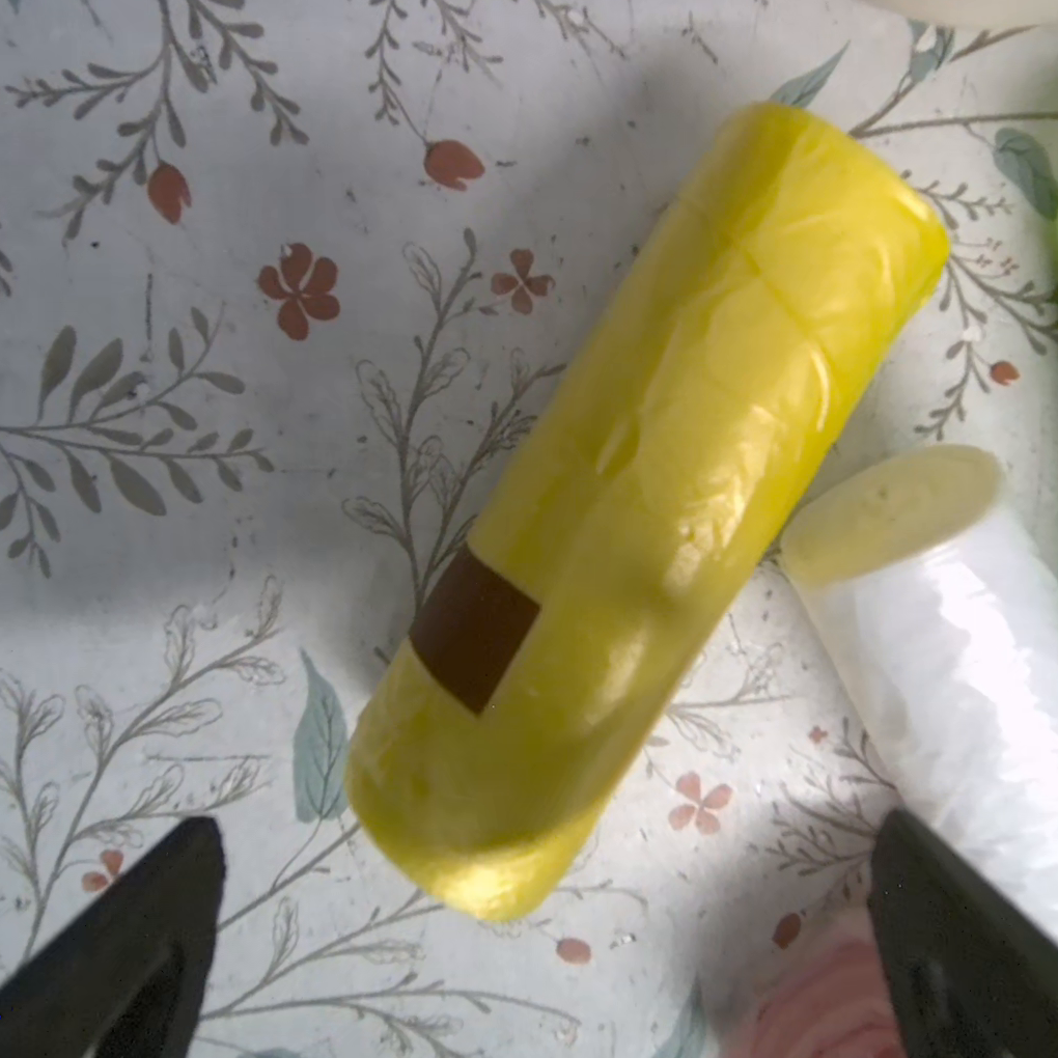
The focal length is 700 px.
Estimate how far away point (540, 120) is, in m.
0.143
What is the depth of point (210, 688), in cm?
14.8
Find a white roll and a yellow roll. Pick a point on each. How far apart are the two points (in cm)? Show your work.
White roll: at (1002, 750), depth ≈ 11.4 cm
Yellow roll: at (648, 500), depth ≈ 10.4 cm
Offset across the image ≈ 7.1 cm
Depth offset = 11.4 − 10.4 = 1.0 cm
Straight-line distance = √(offset across the image² + depth offset²) = √(7.1² + 1.0²) = 7.2 cm
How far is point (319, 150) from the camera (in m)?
0.141
